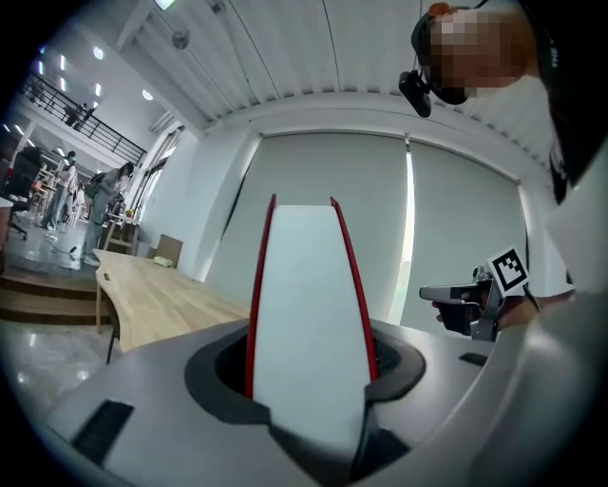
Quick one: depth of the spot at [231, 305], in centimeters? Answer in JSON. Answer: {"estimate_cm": 79}
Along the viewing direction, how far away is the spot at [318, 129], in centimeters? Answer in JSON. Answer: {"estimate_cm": 133}
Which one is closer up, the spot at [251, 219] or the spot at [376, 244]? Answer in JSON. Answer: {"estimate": "spot at [376, 244]"}
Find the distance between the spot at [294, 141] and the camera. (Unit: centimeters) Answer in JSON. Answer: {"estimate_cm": 141}
